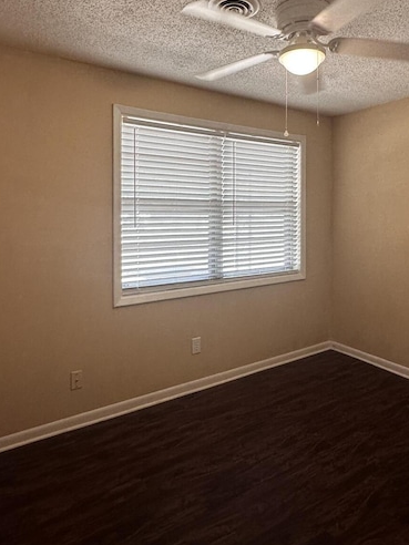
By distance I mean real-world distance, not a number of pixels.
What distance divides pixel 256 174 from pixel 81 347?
2.10 metres

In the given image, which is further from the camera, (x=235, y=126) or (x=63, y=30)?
(x=235, y=126)

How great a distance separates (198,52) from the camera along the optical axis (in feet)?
8.15

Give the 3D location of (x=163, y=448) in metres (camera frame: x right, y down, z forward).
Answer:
(-0.24, 1.07, 2.75)

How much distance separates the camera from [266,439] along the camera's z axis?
2797 mm

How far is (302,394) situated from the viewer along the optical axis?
3.38 metres

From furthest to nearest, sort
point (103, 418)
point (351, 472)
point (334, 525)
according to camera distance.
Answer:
point (103, 418) > point (351, 472) > point (334, 525)

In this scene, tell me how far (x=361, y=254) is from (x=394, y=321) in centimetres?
71

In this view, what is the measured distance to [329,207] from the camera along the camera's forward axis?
4251mm

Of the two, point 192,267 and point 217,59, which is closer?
point 217,59

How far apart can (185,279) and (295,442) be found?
1449 millimetres

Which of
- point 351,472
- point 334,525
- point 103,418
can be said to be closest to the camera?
point 334,525

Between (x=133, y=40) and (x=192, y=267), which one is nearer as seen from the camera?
(x=133, y=40)

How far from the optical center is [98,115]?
2.84m

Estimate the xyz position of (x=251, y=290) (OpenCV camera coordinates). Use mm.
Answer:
(442, 141, 3769)

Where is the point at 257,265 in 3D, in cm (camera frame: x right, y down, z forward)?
(52, -9, 386)

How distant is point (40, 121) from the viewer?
8.70 feet

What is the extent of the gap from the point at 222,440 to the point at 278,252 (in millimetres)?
1857

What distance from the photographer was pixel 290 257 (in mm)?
4094

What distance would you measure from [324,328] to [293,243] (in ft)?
3.26

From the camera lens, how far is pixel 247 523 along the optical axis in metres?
2.11

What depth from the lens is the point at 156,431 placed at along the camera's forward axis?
2942 mm

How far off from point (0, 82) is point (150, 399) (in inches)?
96.3
